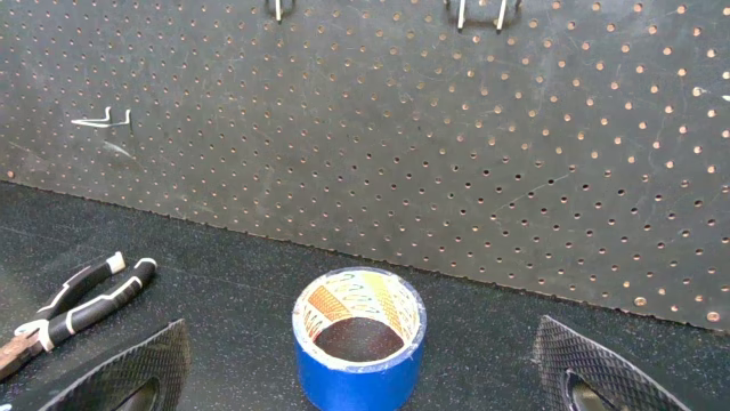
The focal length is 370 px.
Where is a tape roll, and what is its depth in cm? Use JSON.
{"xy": [358, 292], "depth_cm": 27.2}
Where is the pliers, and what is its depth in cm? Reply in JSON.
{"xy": [59, 320], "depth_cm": 27.7}
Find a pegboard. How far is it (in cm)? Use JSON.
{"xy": [503, 159], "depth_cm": 31.2}
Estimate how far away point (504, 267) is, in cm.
34.3
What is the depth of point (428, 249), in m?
0.36
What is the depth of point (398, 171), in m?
0.34
